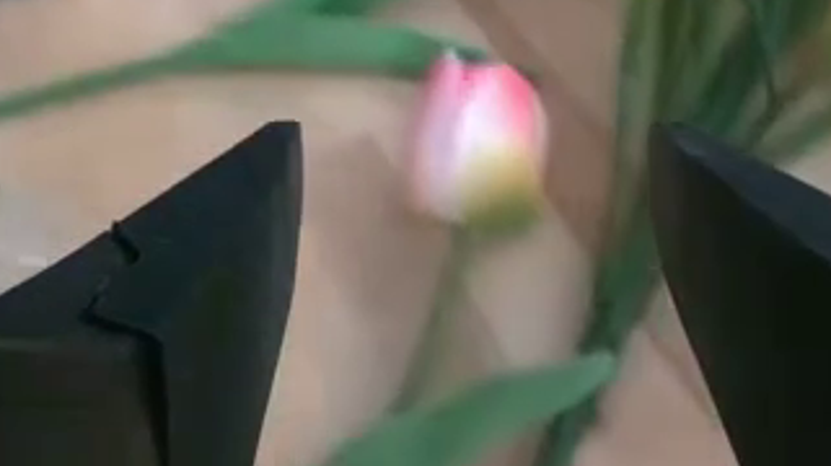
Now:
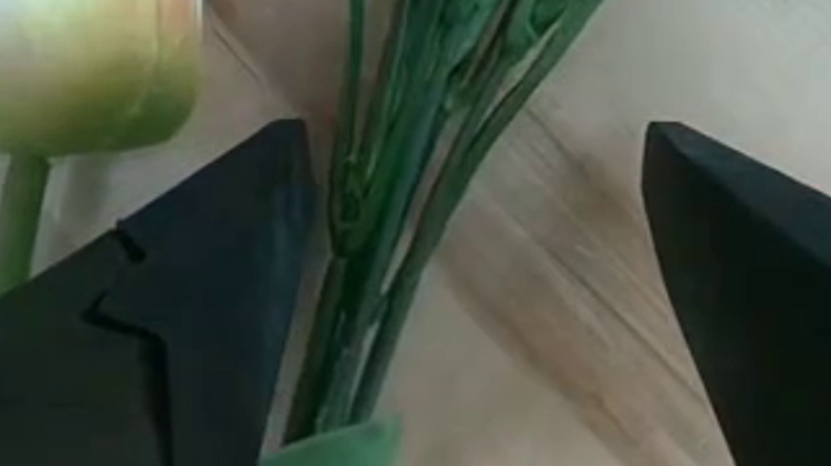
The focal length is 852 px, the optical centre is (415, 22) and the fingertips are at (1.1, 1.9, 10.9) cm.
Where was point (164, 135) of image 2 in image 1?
[522, 234]
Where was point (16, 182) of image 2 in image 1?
[453, 242]
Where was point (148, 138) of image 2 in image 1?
[515, 233]
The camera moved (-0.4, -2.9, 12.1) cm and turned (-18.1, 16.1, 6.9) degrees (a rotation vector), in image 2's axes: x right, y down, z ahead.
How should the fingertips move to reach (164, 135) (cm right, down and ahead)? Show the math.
Same point in image 1: (522, 234)
Lens distortion: small
Without the rotation = (522, 234) rotated by (18.1, -16.1, -6.9) degrees = (288, -40)
Shift in y = -40 - 135 = -175 px
Pixels from centre = -40 - 22 = -62 px
Depth = (focal length * move down - pixels from centre * move ahead) / shift = (852 * (-2.9) - (-62) * 12.1) / (-175) = (-2470.8 - (-750.2)) / (-175) = -1720.6 / (-175) = 9.8 cm
Right of the camera = (x - centre x) * depth / focal length = (164 - 415) * 9.8 / 852 = -2.9 cm
Down from the camera = (y - centre y) * depth / focal length = (135 - 22) * 9.8 / 852 = 1.3 cm
Offset = (right, down, depth) - fingertips = (-2.9, 1.3, 9.8) - (1.1, 1.9, 10.9) = (-4.0, -0.6, -1.1) cm
Between the fingers? maybe
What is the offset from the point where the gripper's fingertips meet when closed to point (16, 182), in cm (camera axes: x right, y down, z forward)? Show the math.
Same point in image 1: (453, 242)
Lens distortion: small
Without the rotation = (453, 242) rotated by (18.1, -16.1, -6.9) degrees = (221, -23)
Shift in x = 221 - 16 = 205 px
Pixels from centre = 221 - 415 = -194 px
Depth = (focal length * move right - pixels from centre * move ahead) / shift = (852 * (-0.4) - (-194) * 12.1) / 205 = (-340.8 - (-2347.4)) / 205 = 2006.6 / 205 = 9.8 cm
Right of the camera = (x - centre x) * depth / focal length = (16 - 415) * 9.8 / 852 = -4.6 cm
Down from the camera = (y - centre y) * depth / focal length = (182 - 22) * 9.8 / 852 = 1.8 cm
Offset = (right, down, depth) - fingertips = (-4.6, 1.8, 9.8) - (1.1, 1.9, 10.9) = (-5.7, -0.1, -1.1) cm
Between the fingers? no
